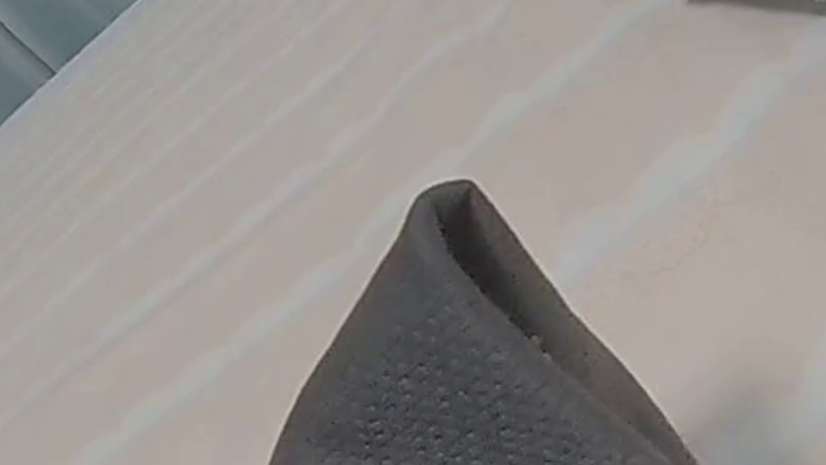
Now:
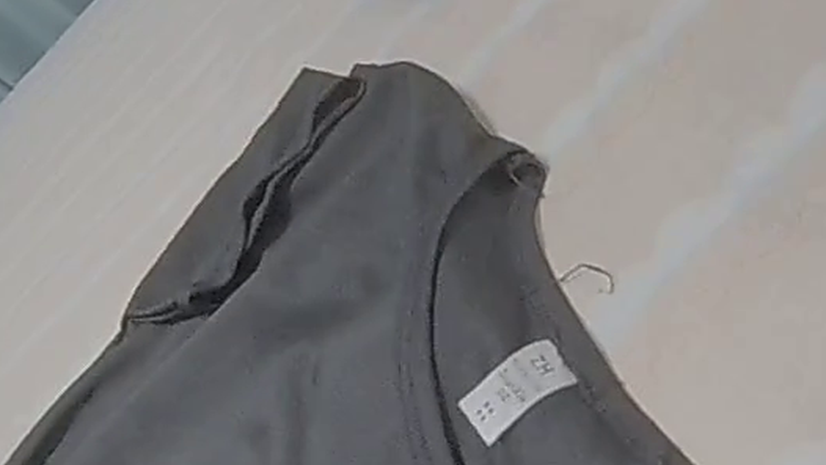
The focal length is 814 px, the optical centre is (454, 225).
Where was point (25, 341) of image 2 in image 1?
out of view
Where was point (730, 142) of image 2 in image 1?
out of view
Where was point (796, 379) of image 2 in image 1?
out of view
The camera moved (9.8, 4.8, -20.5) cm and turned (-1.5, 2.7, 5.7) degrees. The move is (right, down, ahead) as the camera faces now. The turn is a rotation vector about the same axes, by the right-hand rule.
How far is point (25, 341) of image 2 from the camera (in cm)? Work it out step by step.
Match in image 1: out of view, so can't triangulate
Depth ≈ 50.6 cm
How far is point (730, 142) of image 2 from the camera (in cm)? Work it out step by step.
Match in image 1: out of view, so can't triangulate
Depth ≈ 23.8 cm
